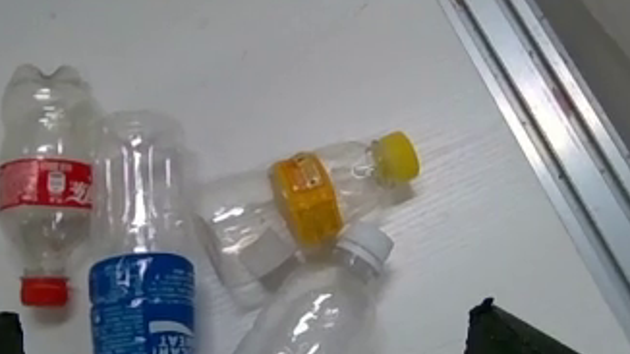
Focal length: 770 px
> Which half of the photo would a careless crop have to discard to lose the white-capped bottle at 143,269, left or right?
left
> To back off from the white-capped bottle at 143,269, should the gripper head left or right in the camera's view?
right
